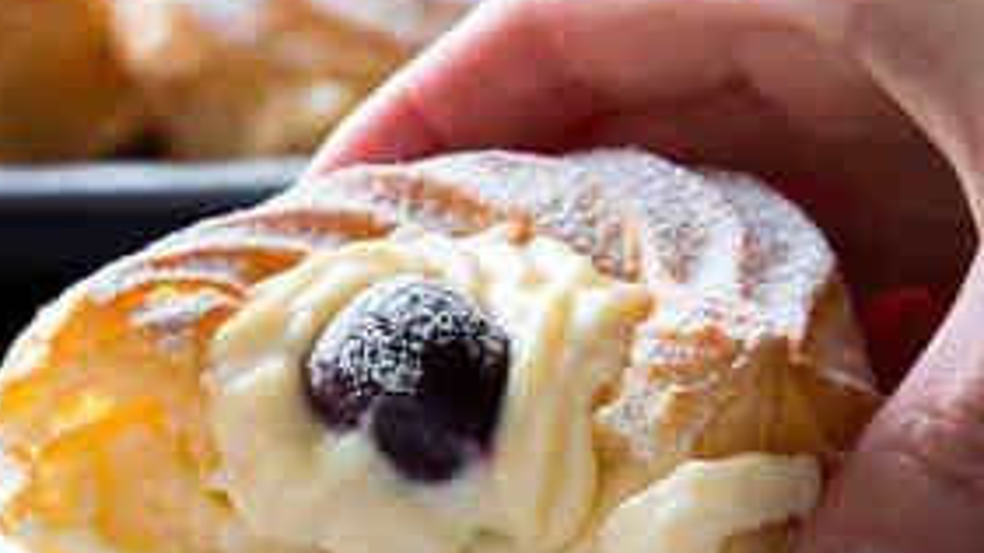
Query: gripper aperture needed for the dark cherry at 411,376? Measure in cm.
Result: 1.8 centimeters
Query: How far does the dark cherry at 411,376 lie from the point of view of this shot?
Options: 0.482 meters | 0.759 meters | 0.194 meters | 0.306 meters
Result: 0.482 meters
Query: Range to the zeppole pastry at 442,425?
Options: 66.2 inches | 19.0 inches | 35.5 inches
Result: 19.0 inches
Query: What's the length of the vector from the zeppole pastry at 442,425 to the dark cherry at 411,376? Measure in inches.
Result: 0.2 inches
